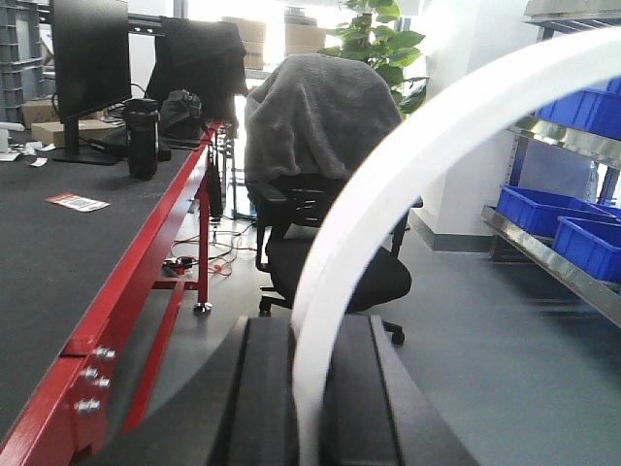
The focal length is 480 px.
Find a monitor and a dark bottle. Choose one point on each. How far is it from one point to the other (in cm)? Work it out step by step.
Monitor: at (89, 57), depth ≈ 128.2 cm
Dark bottle: at (141, 137), depth ≈ 123.1 cm
Difference across the image ≈ 26.7 cm
Depth difference = 128.2 − 123.1 = 5.1 cm
Total distance = √(difference across the image² + depth difference²) = √(26.7² + 5.1²) = 27.2 cm
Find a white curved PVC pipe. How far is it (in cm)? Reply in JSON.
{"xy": [388, 185], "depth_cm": 8.2}
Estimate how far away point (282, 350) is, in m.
0.09
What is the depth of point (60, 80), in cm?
113.6
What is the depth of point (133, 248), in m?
0.89
